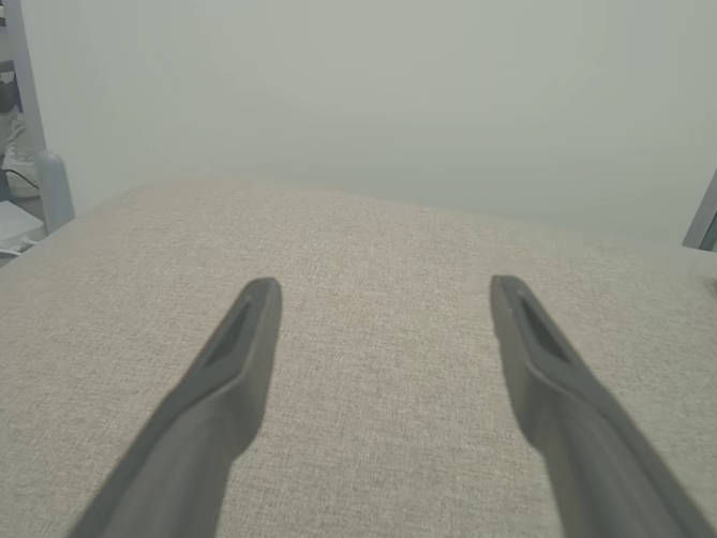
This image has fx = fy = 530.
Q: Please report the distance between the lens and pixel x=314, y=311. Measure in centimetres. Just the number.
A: 31.1
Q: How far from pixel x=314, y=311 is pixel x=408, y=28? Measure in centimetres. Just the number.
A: 46.7
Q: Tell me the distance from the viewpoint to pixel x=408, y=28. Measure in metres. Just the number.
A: 0.638
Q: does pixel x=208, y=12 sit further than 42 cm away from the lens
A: yep
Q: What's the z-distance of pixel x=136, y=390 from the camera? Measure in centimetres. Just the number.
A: 25.5
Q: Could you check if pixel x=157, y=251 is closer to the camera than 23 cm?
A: nope
